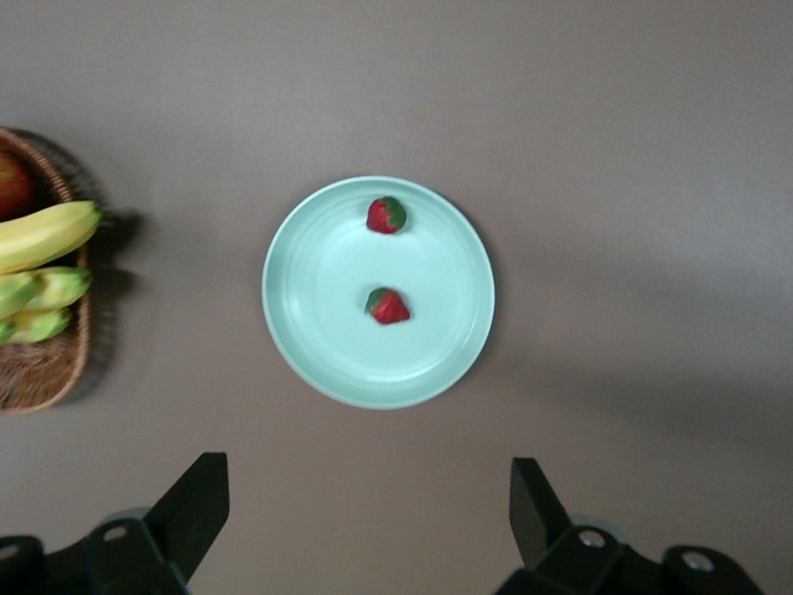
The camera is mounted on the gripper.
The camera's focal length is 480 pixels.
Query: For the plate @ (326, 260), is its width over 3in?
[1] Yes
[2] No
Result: 1
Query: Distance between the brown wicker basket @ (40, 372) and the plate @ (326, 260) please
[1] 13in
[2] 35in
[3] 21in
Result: 1
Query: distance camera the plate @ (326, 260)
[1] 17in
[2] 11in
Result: 1
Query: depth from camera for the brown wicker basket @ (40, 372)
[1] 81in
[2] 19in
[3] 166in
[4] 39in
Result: 2
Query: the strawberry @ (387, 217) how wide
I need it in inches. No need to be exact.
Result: 1in
